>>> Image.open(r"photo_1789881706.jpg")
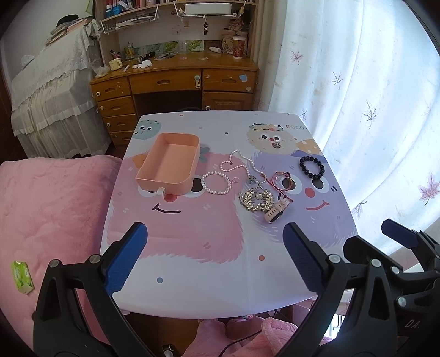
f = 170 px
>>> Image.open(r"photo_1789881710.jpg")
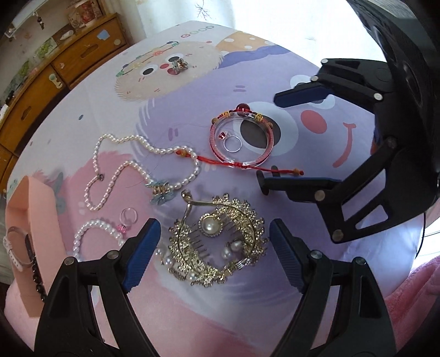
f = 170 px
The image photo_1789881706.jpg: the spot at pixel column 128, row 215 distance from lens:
14.5 inches.
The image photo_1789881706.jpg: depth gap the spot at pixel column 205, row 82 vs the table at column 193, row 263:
26.3 inches.
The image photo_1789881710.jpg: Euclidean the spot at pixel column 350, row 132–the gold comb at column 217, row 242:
7.8 inches.
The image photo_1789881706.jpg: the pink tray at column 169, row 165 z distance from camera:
18.4 inches.
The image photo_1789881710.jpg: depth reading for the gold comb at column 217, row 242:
4.9 inches.
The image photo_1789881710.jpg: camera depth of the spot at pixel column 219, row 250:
4.8 inches.
